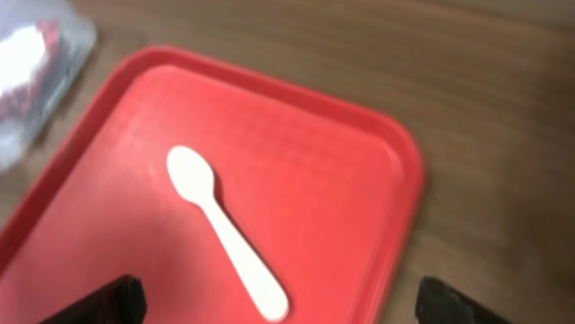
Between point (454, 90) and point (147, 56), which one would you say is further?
point (147, 56)

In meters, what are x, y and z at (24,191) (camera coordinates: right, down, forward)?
(-0.243, 0.027, 0.300)

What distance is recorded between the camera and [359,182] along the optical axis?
0.275 metres

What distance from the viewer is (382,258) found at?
244 mm

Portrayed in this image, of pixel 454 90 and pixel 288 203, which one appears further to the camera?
pixel 454 90

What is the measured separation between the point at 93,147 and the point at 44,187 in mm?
53

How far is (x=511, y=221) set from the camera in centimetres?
25.6

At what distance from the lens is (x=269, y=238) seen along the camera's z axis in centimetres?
26.3

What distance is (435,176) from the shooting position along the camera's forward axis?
27.3cm

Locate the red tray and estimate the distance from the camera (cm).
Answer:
(354,181), 27.6 cm

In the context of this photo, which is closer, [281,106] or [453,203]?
[453,203]

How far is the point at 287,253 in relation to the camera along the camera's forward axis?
258mm

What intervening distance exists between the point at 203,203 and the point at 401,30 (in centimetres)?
25.0

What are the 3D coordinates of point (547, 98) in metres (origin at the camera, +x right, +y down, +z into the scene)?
(0.223, -0.054, 0.292)

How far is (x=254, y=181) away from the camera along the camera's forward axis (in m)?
0.283

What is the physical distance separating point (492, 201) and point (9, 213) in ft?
1.354

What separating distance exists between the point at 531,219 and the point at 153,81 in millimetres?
349

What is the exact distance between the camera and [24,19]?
12.89 inches
